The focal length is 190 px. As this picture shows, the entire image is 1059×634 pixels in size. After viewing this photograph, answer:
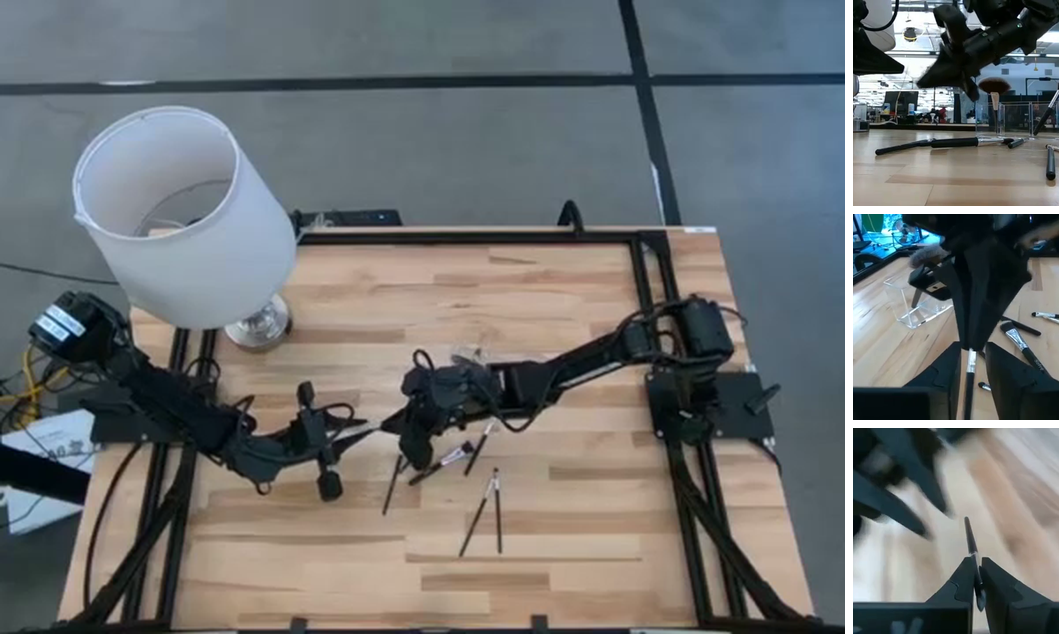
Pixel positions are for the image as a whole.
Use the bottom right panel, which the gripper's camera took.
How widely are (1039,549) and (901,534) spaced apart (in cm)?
22.6

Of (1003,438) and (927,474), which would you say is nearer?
(927,474)

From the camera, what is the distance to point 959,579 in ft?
0.248

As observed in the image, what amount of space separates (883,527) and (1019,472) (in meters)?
0.269

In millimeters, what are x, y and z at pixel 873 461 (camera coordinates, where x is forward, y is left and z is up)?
(132, 58, 49)

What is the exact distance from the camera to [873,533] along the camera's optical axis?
377mm

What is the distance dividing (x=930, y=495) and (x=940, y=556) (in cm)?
13.8

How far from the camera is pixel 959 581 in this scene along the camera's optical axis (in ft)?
0.242

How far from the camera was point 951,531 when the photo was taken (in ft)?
0.874

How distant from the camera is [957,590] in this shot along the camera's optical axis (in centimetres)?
6.6

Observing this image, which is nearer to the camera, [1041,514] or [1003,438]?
[1041,514]

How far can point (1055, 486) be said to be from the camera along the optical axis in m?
0.214

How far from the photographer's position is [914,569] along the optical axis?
267mm

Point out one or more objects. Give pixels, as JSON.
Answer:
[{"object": "thin black makeup brush", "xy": [970, 544]}]

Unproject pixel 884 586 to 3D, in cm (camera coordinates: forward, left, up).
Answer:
(28.0, 10.7, -8.3)

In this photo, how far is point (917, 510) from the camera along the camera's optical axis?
0.338m

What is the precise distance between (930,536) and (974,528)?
2.91 inches
